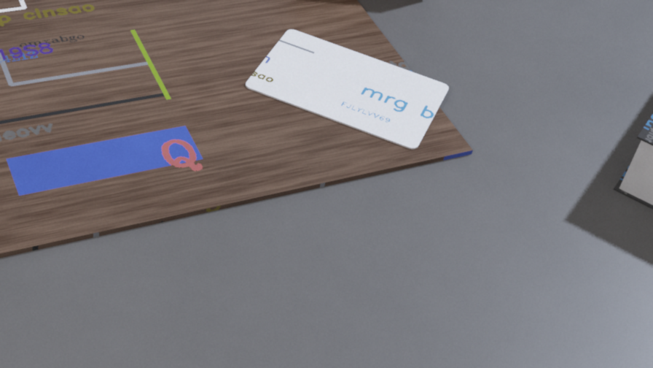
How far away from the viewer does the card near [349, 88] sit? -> 50.3 cm, roughly.
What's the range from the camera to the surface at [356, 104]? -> It's roughly 49.5 cm from the lens.
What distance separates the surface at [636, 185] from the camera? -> 47.6 cm from the camera.
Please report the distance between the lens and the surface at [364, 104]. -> It's roughly 49.6 cm from the lens.
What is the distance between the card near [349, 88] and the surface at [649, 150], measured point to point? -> About 14.0 cm.
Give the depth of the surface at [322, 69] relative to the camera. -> The surface at [322, 69] sits about 51.1 cm away.
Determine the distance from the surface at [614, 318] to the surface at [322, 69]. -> I'd say 18.2 cm.
